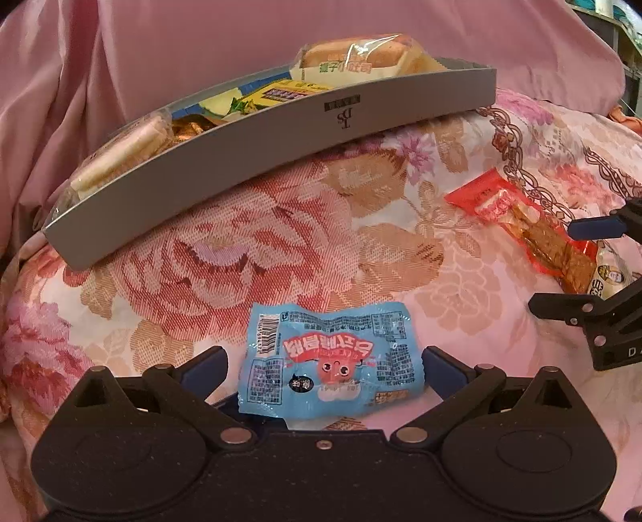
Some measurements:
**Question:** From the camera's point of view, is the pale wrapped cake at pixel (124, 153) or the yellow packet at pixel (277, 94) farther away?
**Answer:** yellow packet

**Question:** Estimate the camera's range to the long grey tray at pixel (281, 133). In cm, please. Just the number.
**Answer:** 14.5

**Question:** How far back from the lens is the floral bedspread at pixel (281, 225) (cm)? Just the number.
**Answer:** 17.5

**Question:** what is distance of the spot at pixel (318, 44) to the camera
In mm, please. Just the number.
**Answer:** 204

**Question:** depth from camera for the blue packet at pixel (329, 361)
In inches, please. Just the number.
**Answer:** 5.5

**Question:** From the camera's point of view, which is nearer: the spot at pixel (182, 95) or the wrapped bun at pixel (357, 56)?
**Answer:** wrapped bun at pixel (357, 56)

